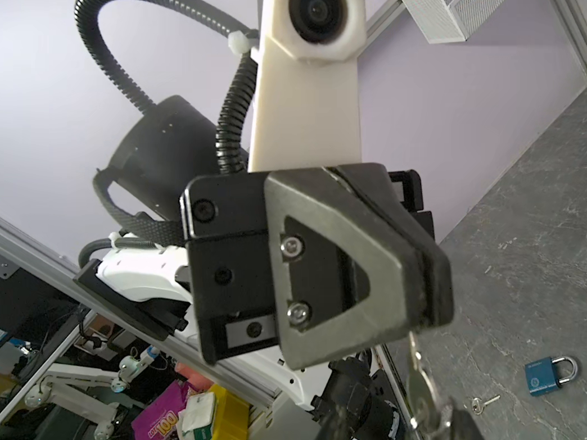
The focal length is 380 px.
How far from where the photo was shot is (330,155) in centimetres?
15.2

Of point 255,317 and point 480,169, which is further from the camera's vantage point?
point 480,169

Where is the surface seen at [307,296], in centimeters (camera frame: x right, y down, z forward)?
(0.6, 2.4, 13.3)

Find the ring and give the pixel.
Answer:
(426, 431)

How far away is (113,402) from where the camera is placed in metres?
1.419

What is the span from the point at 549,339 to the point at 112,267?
0.520m

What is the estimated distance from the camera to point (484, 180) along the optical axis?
75.9 centimetres

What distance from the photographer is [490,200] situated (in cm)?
69.9

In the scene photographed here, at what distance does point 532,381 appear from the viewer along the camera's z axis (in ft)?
1.324

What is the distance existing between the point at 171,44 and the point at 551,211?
0.685m

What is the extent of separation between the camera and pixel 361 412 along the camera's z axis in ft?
1.707

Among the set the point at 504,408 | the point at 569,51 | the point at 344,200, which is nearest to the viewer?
the point at 344,200

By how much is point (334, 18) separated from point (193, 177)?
11.3 cm

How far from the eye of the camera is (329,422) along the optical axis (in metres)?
0.089

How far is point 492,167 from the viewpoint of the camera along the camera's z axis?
753 millimetres

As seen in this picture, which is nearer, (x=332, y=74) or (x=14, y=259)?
(x=332, y=74)

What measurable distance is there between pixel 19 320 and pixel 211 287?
902mm

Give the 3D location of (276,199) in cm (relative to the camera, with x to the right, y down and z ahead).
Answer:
(-0.4, -0.7, 13.4)
